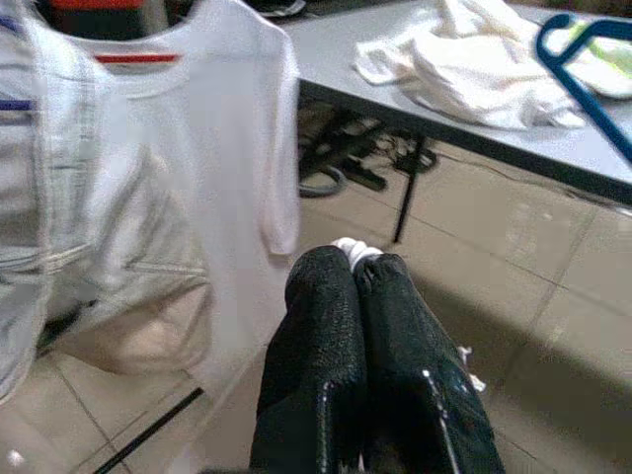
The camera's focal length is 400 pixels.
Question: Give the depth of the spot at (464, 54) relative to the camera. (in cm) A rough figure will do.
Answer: Looks like 38 centimetres.

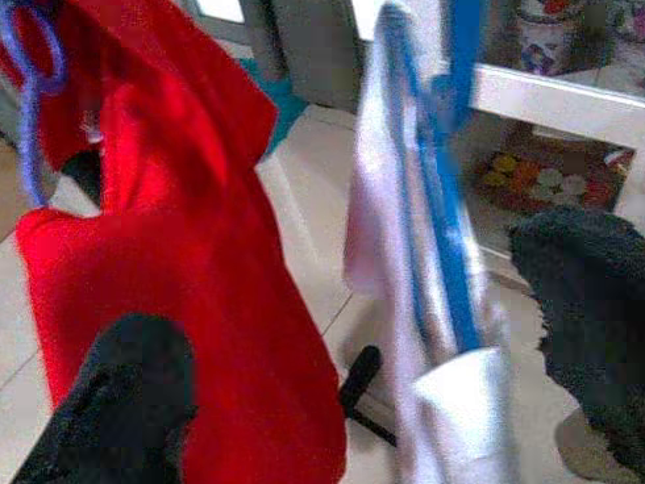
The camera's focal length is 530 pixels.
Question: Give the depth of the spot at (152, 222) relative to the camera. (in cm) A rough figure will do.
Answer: Looks like 24 centimetres.

